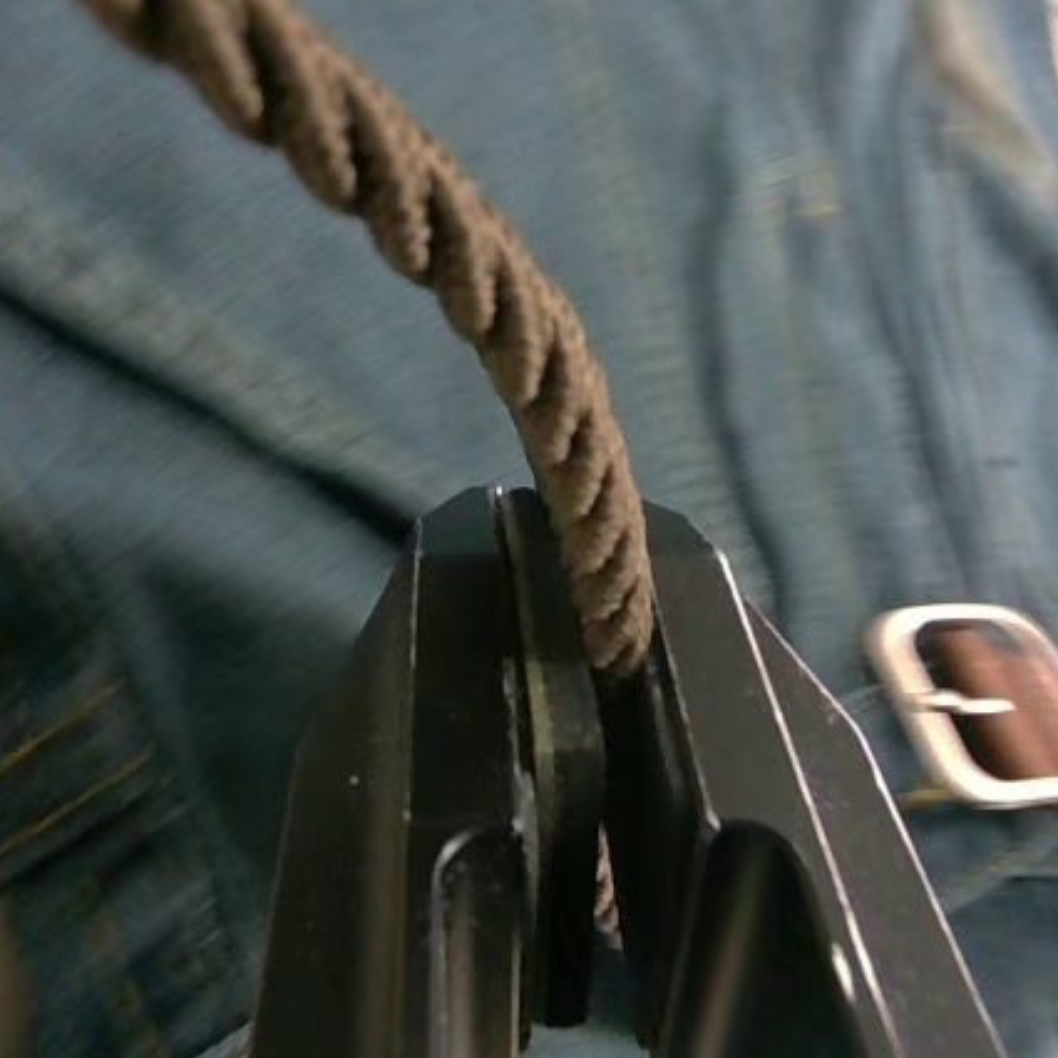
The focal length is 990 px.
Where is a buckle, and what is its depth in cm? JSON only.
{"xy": [930, 709], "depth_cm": 19.2}
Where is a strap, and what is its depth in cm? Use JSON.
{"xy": [1029, 741], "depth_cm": 19.3}
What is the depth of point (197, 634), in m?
0.121
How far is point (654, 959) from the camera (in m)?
0.063
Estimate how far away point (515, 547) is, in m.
0.075
